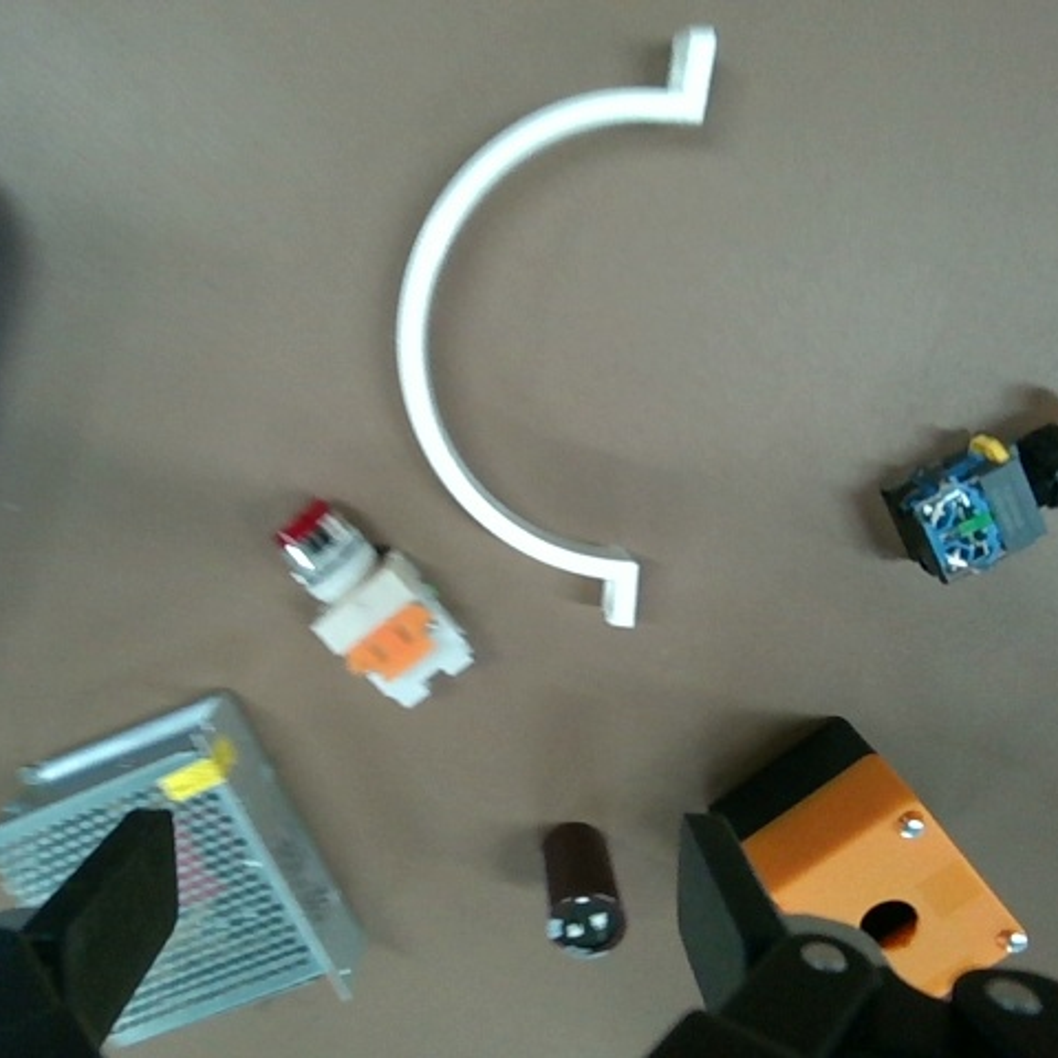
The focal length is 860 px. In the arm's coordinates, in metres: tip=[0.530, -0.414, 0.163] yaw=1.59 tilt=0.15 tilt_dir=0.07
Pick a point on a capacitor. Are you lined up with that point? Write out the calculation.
Capacitor: pixel (583, 889)
Where the gripper would land: (449, 601)
Gap right in the image ~ 0.048 m
Gap up in the image ~ -0.107 m
Image right, in the arm's axes = (cos(yaw), sin(yaw)) = (cos(1.59), sin(1.59)) = (-0.019, 1.000)
Image up, in the arm's axes = (-sin(yaw), cos(yaw)) = (-1.000, -0.019)
Move = gap right * image right + gap up * image up = 0.048 * (-0.019, 1.000) + (-0.107) * (-1.000, -0.019) = (0.106, 0.050) m
Target = tip + move = (0.530, -0.414) + (0.106, 0.050) = (0.636, -0.364) m
Length of the move = sqrt(0.106**2 + 0.050**2) = 0.117 m
Lined up (within 0.02 m)? 0.117 >= 0.02, so no
